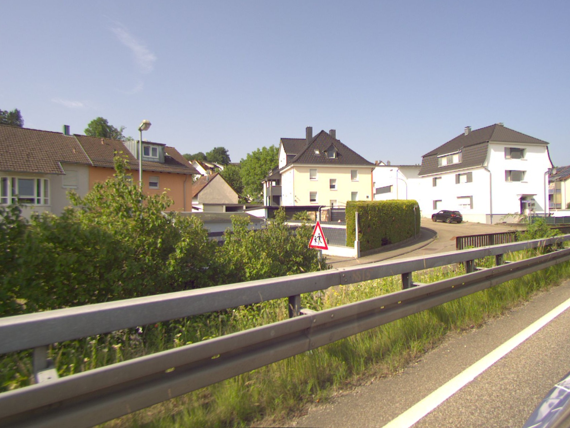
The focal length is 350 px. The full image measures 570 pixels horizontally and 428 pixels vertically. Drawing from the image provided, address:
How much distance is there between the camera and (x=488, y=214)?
143 feet

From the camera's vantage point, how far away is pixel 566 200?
2701 inches

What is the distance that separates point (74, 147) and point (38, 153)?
103 inches

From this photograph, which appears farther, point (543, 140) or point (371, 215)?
point (543, 140)

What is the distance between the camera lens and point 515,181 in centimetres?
4471

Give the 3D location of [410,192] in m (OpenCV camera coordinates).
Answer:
(23.14, -3.85, 65.10)

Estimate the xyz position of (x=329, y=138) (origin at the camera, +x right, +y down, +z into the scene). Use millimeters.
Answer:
(5887, -9558, 46915)

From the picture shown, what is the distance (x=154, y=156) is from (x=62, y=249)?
2801 cm

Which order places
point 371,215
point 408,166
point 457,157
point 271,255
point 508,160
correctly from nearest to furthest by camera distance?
point 271,255
point 371,215
point 508,160
point 457,157
point 408,166

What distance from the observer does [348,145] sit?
46.5m

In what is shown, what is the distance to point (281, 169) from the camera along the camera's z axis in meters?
48.9

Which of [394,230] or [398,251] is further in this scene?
[394,230]

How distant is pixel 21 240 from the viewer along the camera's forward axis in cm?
400

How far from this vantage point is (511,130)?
152 ft

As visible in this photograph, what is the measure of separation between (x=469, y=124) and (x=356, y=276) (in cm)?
4502

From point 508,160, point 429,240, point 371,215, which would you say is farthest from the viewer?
point 508,160

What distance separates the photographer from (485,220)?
44.1m

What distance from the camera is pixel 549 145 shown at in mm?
46126

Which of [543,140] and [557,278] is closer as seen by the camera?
[557,278]

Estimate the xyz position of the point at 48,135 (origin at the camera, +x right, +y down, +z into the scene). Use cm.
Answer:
(-1818, -581, 2701)

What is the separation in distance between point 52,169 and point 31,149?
10.4 ft

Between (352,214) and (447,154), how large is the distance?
33458mm

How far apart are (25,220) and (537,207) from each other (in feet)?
179
